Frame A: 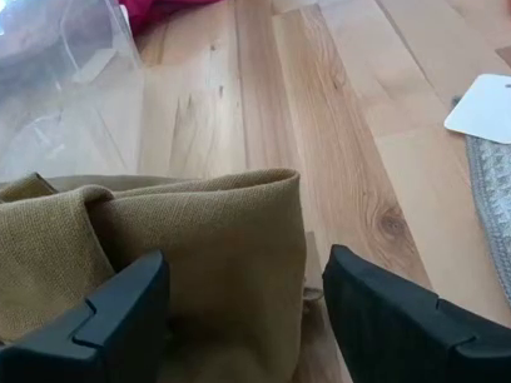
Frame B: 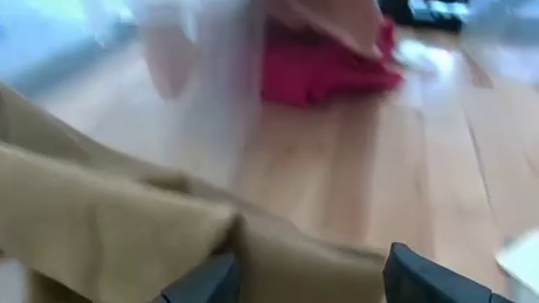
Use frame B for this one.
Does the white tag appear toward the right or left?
Right
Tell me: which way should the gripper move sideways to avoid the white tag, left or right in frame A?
Left
